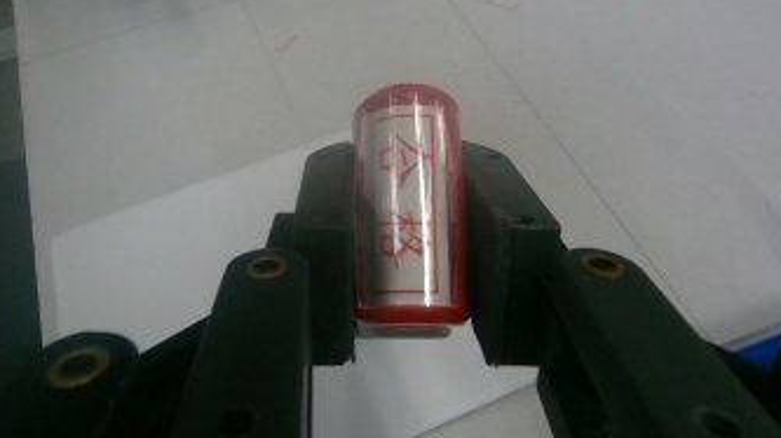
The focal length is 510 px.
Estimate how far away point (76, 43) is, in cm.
23.7
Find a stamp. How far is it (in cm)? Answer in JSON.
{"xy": [409, 207], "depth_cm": 8.8}
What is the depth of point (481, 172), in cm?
9.1
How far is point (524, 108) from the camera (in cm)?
21.1
